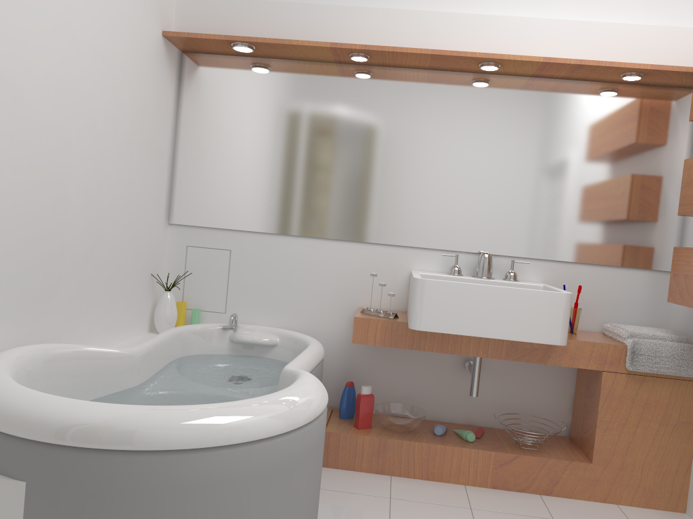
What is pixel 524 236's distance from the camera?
2.98 m

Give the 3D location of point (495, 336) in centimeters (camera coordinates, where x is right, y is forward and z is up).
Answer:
(61, 248, -32)

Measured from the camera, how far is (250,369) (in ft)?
8.82

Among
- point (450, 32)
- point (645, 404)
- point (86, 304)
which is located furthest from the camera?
point (450, 32)

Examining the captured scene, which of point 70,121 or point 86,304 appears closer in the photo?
point 70,121

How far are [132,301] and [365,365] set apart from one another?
1.18 m

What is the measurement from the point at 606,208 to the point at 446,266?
820mm

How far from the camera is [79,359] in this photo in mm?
2016

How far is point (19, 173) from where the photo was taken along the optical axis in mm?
1878

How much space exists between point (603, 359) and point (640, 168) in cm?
97

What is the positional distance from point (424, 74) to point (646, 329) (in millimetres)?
1610

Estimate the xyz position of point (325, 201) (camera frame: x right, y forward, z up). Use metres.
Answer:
(-0.11, 3.05, 0.30)

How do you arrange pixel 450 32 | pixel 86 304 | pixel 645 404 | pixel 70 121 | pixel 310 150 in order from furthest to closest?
pixel 310 150, pixel 450 32, pixel 645 404, pixel 86 304, pixel 70 121

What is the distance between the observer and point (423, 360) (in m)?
3.05

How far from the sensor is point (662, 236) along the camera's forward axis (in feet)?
9.57

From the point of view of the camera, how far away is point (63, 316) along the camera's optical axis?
87.3 inches

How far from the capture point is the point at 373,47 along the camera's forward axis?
2743mm

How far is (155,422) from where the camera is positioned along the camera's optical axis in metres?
1.31

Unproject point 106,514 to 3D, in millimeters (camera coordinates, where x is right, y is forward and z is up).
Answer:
(-513, 1284, -547)

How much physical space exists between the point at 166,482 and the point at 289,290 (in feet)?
5.98

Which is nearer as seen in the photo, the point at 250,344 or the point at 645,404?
the point at 645,404

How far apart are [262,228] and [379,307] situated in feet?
2.44

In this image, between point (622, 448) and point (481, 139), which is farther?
point (481, 139)
